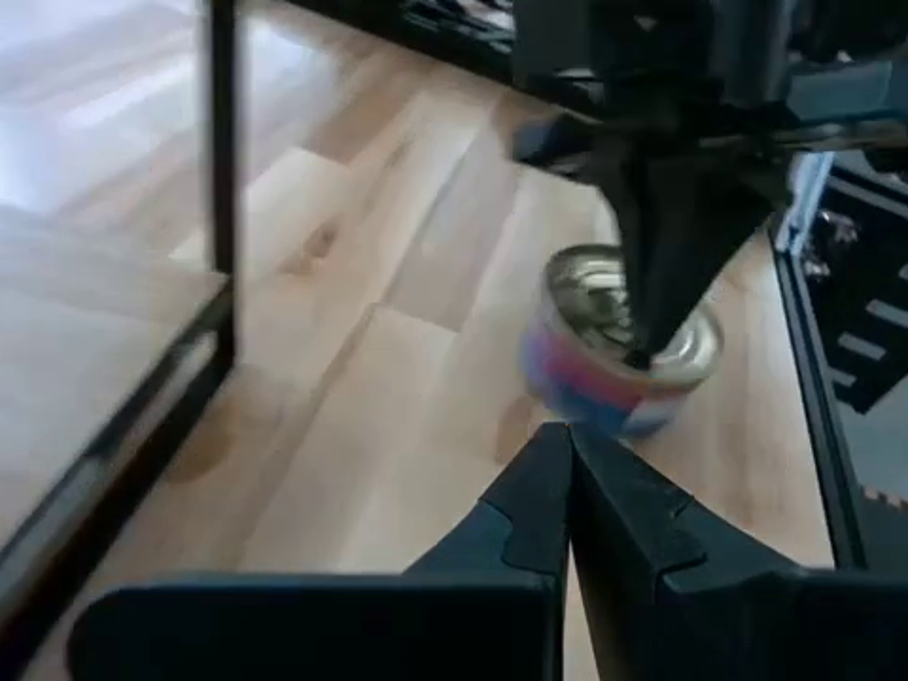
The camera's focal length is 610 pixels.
Should the end effector go left or right so it's aligned with the salmon can? right
How far is the salmon can in front of your fingers, counting only the gripper's forward direction, in cm? 12.8
